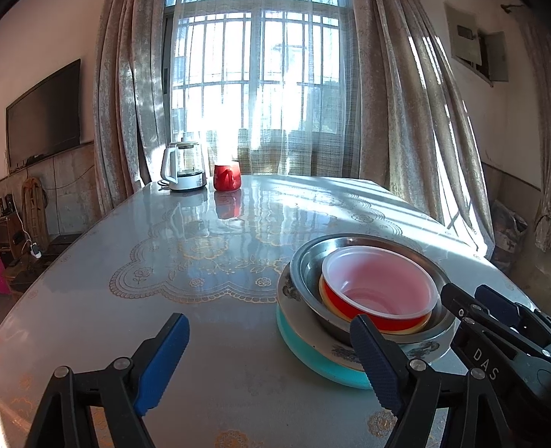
Input: Is the camera closer to the point at column 280, row 396 than to the point at column 212, row 232? Return a boolean.
Output: True
Input: Is the camera closer to the point at column 258, row 201 than to the point at column 197, row 408? Return a boolean.
Output: False
Input: Is the camera closer to the point at column 286, row 76 than to the point at column 418, row 165? Return a boolean.
Output: False
Input: what is distance between the point at column 418, row 165 and the point at column 197, row 408
(Unit: inches)
Output: 46.5
